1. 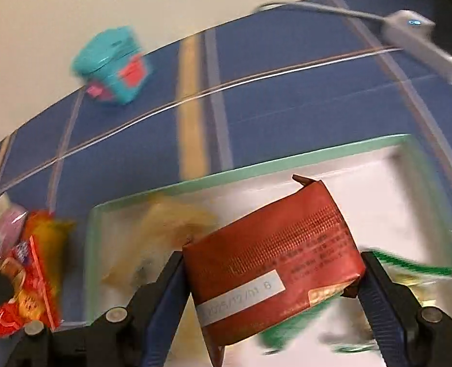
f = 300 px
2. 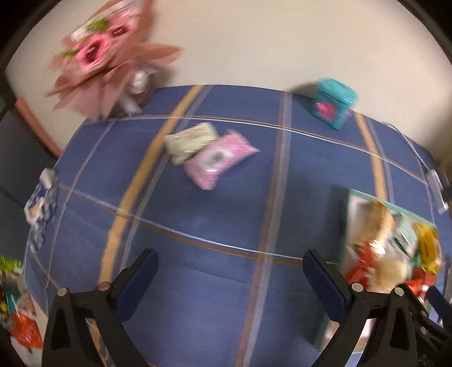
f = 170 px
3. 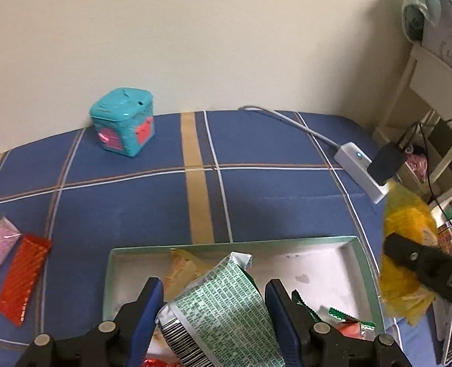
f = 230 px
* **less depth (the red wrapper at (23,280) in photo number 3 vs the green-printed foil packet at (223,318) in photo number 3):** the green-printed foil packet
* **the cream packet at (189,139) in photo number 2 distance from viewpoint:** 11.0 inches
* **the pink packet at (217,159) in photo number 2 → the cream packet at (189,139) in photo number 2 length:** 3.2 inches
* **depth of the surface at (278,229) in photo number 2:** 8.7 inches
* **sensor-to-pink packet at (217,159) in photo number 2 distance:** 9.2 inches
